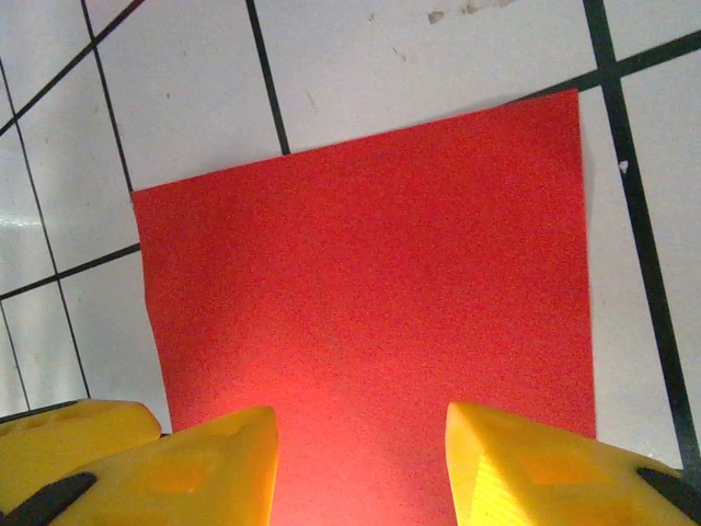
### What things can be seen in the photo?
Red sheet, yellow gripper fingers, white tiled surface

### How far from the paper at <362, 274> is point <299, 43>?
Approximately 8.1 centimetres.

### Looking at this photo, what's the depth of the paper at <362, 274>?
Approximately 14.7 centimetres.

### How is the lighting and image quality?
Grainy, with a bright patch near the bottom

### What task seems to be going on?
The gripper seems to be positioned over a red sheet, perhaps to pick it up.

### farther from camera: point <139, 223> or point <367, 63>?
Point <139, 223>.

